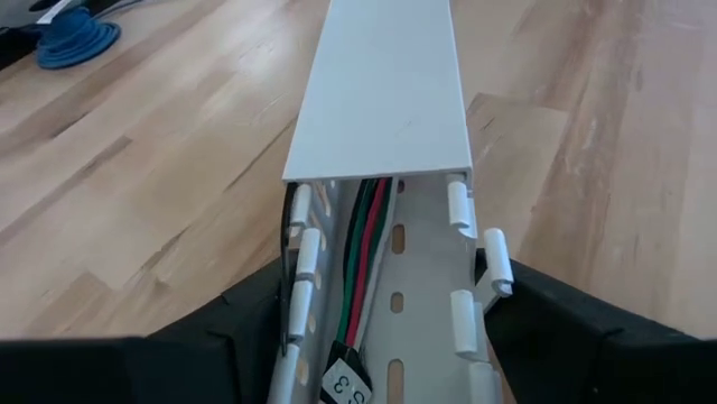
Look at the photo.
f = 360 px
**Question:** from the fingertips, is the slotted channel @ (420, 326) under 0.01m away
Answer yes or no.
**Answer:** No

